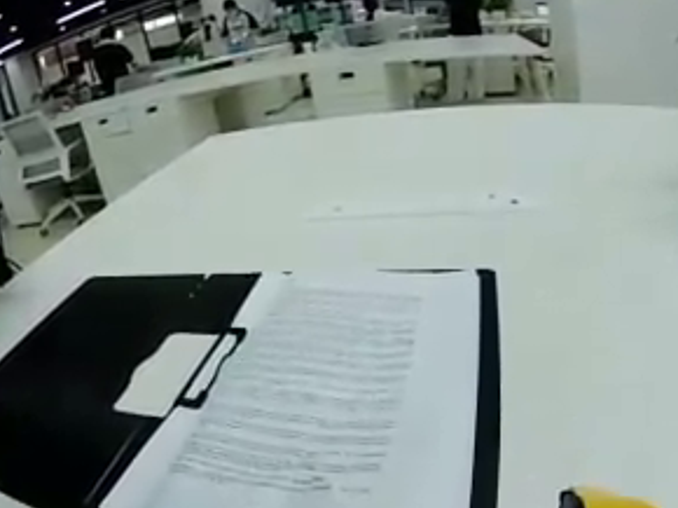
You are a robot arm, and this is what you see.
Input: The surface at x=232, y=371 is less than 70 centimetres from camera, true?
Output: yes
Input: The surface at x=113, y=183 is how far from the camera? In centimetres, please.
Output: 279 centimetres
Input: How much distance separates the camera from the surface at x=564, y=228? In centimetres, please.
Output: 51 centimetres
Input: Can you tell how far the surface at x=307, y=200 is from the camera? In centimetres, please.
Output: 70 centimetres
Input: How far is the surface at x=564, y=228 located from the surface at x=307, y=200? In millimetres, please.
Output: 352 millimetres
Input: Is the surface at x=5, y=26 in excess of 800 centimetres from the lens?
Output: no
